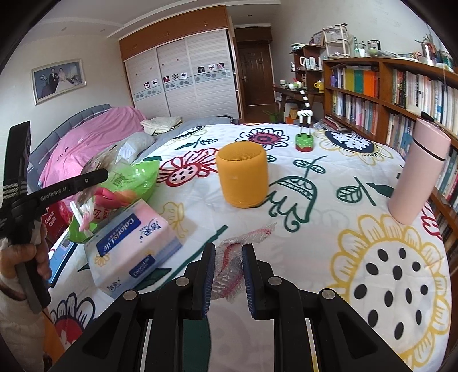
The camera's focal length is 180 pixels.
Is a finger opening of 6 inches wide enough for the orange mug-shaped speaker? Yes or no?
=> yes
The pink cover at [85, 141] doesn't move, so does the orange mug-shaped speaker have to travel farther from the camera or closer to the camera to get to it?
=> farther
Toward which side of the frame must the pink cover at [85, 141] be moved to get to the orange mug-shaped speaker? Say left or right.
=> right
